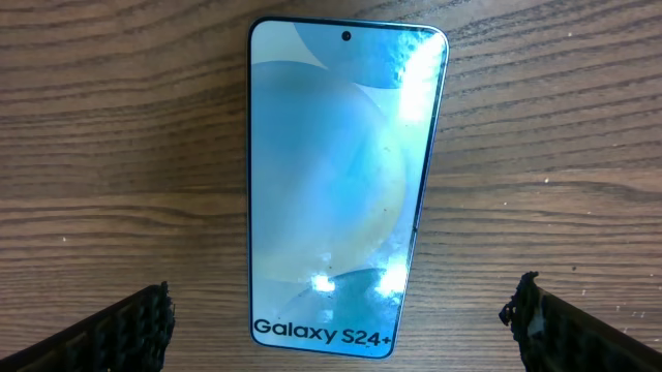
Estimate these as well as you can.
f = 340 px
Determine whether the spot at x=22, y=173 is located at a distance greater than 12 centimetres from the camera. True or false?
true
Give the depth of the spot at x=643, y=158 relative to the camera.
It's roughly 14.0 centimetres from the lens.
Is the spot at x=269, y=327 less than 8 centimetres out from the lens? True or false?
false
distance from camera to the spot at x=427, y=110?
Roughly 13.2 centimetres from the viewpoint.
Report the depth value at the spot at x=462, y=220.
It's roughly 15.5 centimetres from the lens.
